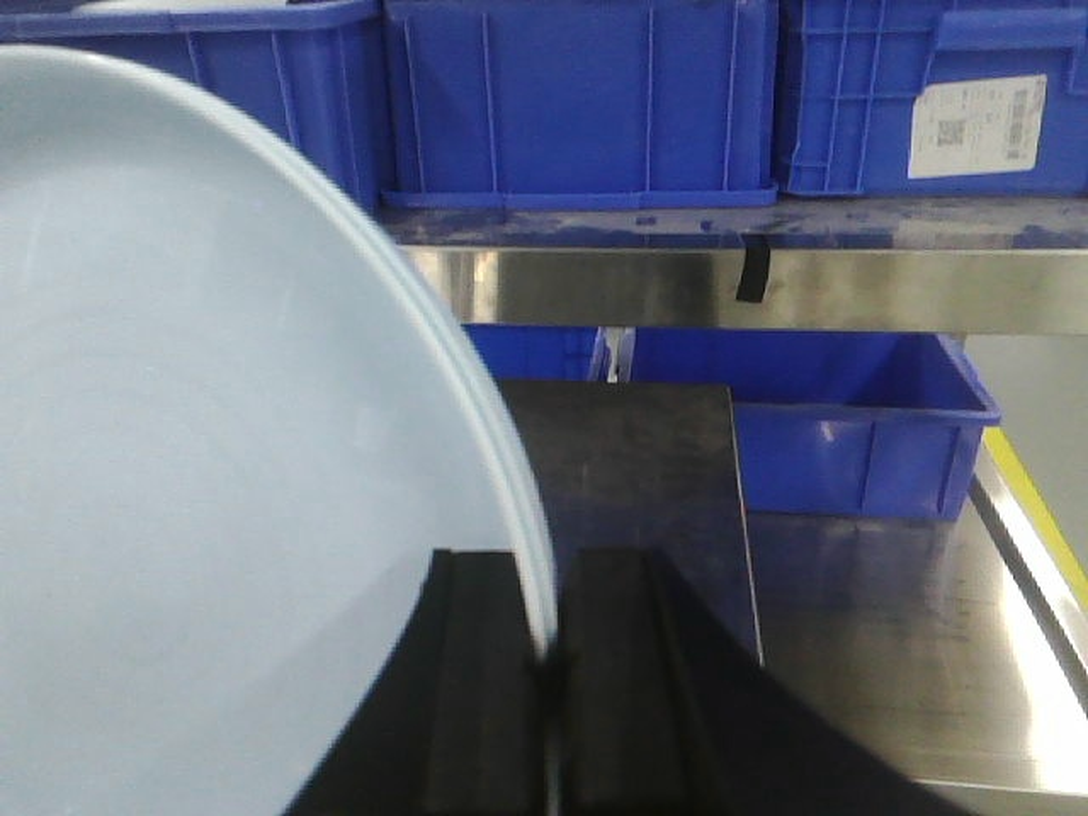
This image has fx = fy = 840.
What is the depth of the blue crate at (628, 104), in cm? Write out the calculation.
Real span: about 32.0 cm
Opposite edges: (393, 104), (770, 104)
Span in the image = 770 - 393 = 377 px
Distance from the camera = focal length * real span / span in the image = 840 * 32.0 / 377 = 71.3 cm
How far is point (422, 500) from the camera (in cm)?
13.6
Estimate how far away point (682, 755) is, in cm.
7.7
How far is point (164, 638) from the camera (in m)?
0.154
